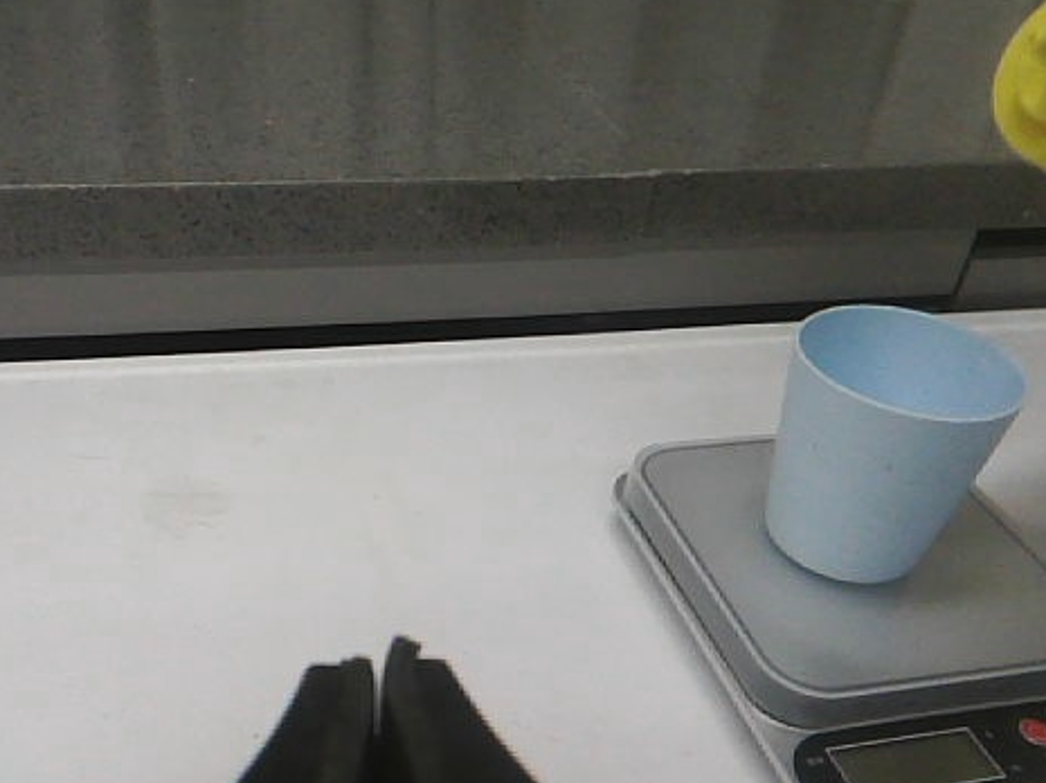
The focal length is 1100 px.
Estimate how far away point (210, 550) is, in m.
0.470
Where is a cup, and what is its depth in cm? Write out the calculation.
Pixel: (885, 451)
Endpoints: (856, 582), (923, 313)
Size in pixels = √((923 − 856)² + (582 − 313)²) = 277 px
Real size ≈ 10.1 cm
Distance from the camera = focal length × real size / size in pixels = 1100 × 10.1 / 277 = 40.1 cm
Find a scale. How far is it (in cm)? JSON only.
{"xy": [916, 707], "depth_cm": 38.2}
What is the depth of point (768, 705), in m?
0.385
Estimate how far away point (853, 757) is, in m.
0.370
